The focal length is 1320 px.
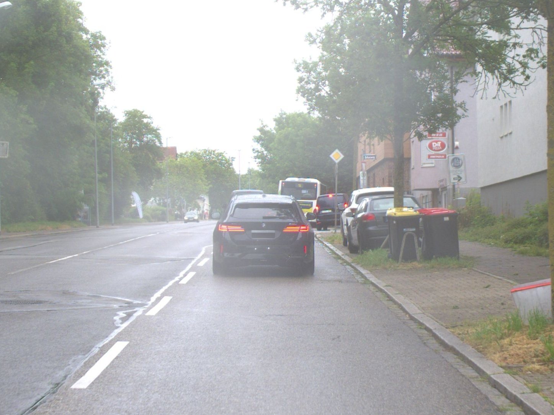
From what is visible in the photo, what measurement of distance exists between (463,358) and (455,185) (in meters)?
51.9

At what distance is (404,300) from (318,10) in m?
10.8

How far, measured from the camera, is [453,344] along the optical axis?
43.6 ft

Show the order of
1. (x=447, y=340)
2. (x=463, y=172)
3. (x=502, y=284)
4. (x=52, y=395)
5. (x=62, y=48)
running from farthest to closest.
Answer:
(x=62, y=48), (x=463, y=172), (x=502, y=284), (x=447, y=340), (x=52, y=395)

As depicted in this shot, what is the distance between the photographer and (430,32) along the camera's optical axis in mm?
28574

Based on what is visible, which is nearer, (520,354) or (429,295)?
(520,354)

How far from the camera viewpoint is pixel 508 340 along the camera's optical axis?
12.5 m

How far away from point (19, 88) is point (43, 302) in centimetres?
4323

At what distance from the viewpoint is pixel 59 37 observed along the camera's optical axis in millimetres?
74937

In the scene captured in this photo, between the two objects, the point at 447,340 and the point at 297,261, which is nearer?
the point at 447,340

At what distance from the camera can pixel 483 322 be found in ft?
48.2

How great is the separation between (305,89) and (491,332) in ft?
123

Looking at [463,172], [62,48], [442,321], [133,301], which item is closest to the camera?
[442,321]

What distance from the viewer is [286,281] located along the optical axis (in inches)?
919

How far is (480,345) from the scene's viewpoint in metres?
12.6

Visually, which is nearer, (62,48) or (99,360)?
(99,360)

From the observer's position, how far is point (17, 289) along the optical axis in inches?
797

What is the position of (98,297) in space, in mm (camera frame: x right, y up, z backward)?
(-2595, -1297, -19135)

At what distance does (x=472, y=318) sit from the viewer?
15700mm

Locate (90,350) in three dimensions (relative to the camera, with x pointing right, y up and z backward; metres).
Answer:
(-1.82, -1.39, -12.84)

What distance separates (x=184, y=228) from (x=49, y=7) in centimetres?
5427

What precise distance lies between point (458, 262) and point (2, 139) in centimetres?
3850

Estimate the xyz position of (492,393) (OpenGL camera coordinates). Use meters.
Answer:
(1.65, -1.41, -10.06)
